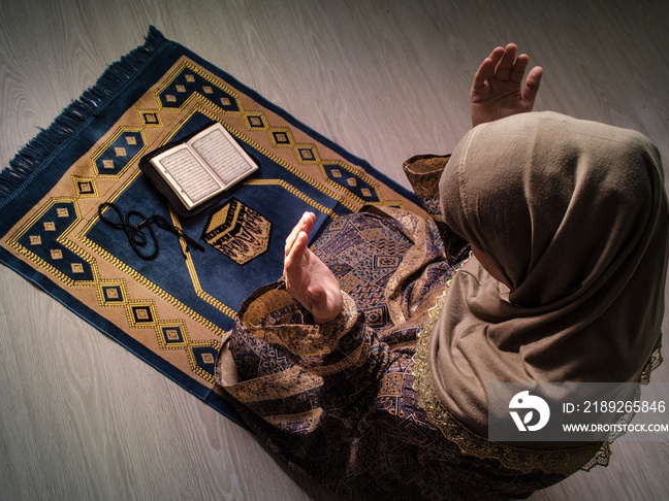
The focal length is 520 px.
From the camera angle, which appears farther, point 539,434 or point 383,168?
point 383,168

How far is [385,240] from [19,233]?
114 cm

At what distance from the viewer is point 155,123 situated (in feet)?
6.06

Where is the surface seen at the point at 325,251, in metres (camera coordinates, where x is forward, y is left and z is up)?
(1.54, 0.03, 0.00)

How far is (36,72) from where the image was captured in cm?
181

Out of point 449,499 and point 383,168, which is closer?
point 449,499

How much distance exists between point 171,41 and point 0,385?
1329mm

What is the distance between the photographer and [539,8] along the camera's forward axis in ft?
7.82

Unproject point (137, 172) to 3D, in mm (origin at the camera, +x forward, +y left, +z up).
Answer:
(1762, 674, 267)

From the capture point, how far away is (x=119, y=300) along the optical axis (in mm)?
1610

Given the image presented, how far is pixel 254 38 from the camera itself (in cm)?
209

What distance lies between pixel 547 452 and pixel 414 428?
0.25 metres

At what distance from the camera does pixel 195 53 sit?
2.00m

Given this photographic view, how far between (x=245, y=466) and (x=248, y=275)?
593 millimetres

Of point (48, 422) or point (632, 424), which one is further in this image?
point (632, 424)

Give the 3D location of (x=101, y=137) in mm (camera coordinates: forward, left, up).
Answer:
(1779, 806, 391)

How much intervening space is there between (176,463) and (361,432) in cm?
61

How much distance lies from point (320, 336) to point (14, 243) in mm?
1090

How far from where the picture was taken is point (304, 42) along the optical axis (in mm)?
2123

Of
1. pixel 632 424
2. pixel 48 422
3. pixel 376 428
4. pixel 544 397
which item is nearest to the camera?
pixel 544 397

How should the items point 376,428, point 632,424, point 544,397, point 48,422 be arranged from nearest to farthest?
1. point 544,397
2. point 376,428
3. point 48,422
4. point 632,424

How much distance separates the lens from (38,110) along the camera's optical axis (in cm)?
176

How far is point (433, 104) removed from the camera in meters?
2.16
